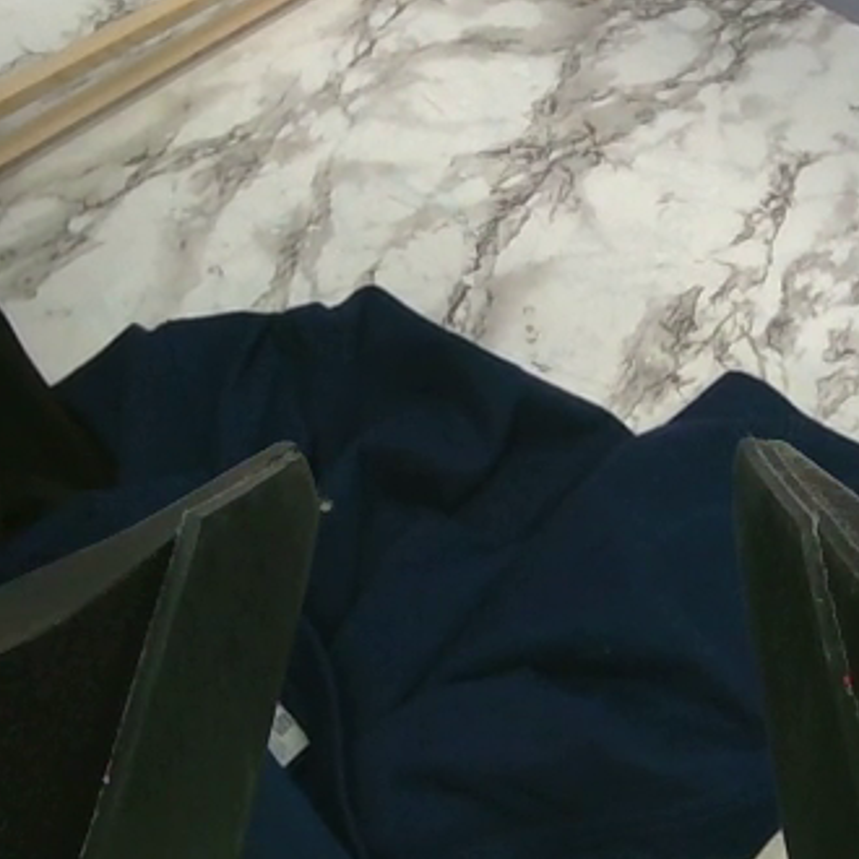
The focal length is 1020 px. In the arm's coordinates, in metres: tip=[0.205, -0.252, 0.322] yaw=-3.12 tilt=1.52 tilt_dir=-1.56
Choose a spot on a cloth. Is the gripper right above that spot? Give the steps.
Cloth: pixel (524, 685)
Where the gripper would land: (439, 831)
Offset right in the picture: about 0.027 m
Offset up in the picture: about 0.046 m
Picture right, in the arm's axes = (cos(yaw), sin(yaw)) = (cos(-3.12), sin(-3.12)) = (-1.000, -0.022)
Picture up, in the arm's axes = (-sin(yaw), cos(yaw)) = (0.022, -1.000)
Move = offset right * picture right + offset up * picture up = 0.027 * (-1.000, -0.022) + 0.046 * (0.022, -1.000) = (-0.026, -0.047) m
Target = tip + move = (0.205, -0.252) + (-0.026, -0.047) = (0.179, -0.299) m
Distance to move = sqrt((-0.026)^2 + (-0.047)^2) = 0.054 m
Lined up (within 0.02 m)? 0.054 >= 0.02, so no
